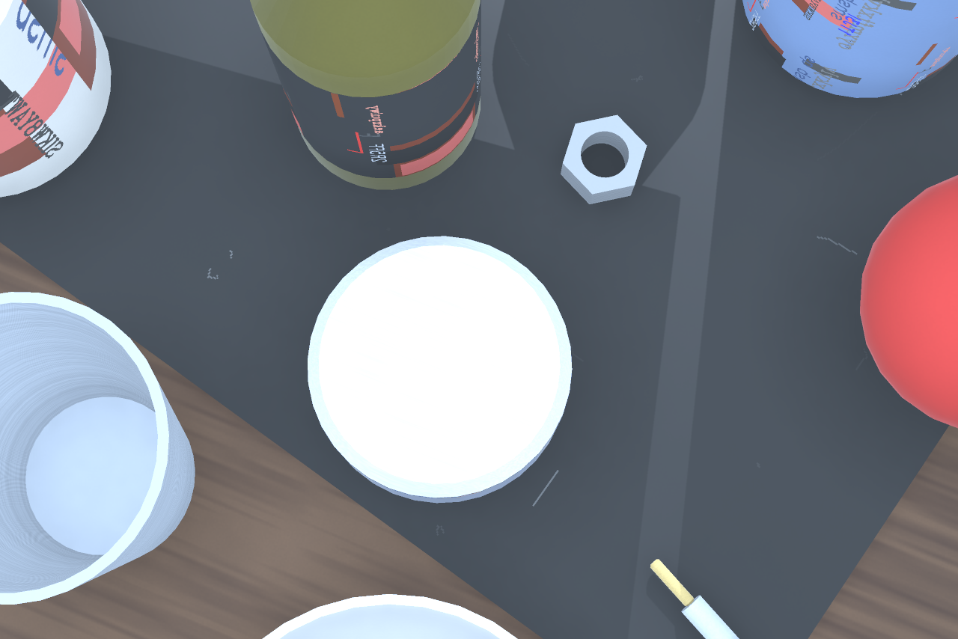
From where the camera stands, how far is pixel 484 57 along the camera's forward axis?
52.5 cm

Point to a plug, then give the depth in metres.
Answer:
(694, 607), 0.481 metres

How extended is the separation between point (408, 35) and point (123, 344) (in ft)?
0.38

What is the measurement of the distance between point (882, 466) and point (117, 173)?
0.28 meters

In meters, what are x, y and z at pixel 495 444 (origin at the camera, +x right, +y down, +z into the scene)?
(0.005, 0.040, 0.464)

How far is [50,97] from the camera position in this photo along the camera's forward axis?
46.6cm

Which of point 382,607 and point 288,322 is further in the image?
point 288,322

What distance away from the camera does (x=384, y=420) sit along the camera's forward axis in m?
0.47

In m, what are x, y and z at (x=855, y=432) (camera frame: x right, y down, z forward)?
(0.128, 0.038, 0.500)

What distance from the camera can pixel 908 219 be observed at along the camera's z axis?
0.46 metres

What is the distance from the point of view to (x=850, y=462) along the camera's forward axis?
0.50 m

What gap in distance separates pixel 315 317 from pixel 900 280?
194 mm

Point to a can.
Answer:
[439, 369]

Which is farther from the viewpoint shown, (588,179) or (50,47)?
(588,179)

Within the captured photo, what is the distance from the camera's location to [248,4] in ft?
1.74

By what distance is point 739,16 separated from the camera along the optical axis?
0.53m

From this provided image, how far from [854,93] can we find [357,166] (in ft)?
0.57

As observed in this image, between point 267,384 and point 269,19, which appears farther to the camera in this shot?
point 267,384

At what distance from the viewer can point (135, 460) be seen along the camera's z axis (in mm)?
497
